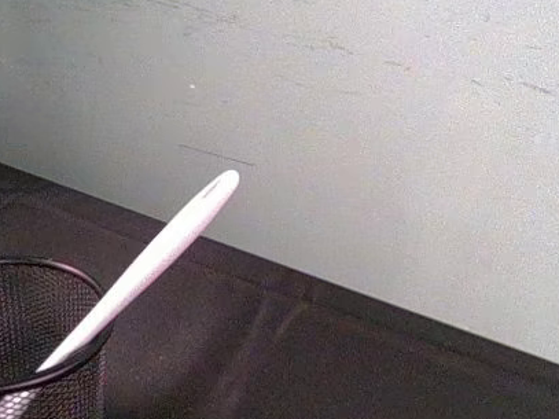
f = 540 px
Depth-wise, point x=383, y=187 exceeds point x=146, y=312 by 35.1 cm.
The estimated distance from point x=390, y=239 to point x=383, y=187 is 7.7 cm.
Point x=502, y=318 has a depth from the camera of 75.5 cm.
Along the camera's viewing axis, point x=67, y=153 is 90.7 cm out.
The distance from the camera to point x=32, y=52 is 85.5 cm.
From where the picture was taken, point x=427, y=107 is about 68.4 cm away.
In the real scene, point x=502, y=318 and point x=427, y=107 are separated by 30.5 cm, point to point.
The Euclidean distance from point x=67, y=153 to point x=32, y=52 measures 16.8 cm.
